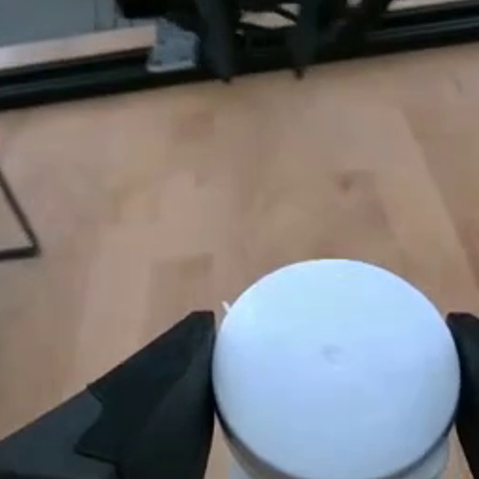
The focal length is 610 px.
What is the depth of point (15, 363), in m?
0.418
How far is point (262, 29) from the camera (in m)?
0.700
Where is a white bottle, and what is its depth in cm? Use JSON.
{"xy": [335, 361], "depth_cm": 9.5}
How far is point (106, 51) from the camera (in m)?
0.759
